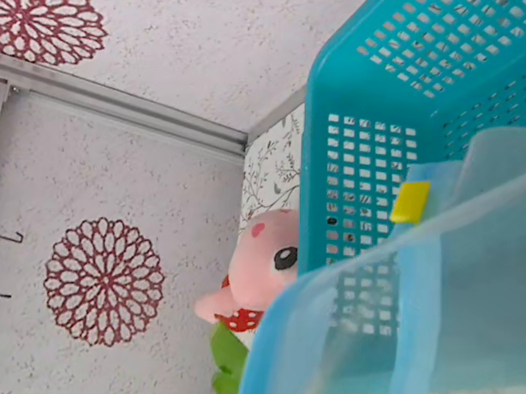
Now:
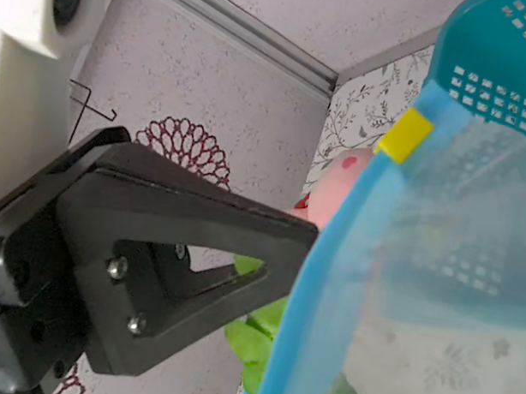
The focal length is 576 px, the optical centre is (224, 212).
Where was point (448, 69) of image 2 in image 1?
[322, 119]
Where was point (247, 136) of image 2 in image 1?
[170, 218]
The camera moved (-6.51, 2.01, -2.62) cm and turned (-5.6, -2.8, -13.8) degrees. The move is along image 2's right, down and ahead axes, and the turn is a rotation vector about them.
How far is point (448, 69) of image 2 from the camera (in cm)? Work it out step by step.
In image 1: (322, 119)
Lens distortion: small, but non-square pixels can throw off triangulation
Depth by eye ≈ 47.9 cm
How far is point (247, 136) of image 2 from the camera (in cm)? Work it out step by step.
In image 1: (170, 218)
Lens distortion: small
With the camera's turn undone = (170, 218) rotated by (5.6, 2.8, 13.8) degrees = (205, 152)
Shift in x = 205 − 247 = -42 px
Pixels from centre = 205 − 224 = -19 px
Depth = (focal length × move right − pixels from centre × move ahead) ÷ shift = (576 × (-6.51) − (-19) × (-2.62)) ÷ (-42) = (-3749.76 − 49.78) ÷ (-42) = -3799.54 ÷ (-42) = 90.5 cm
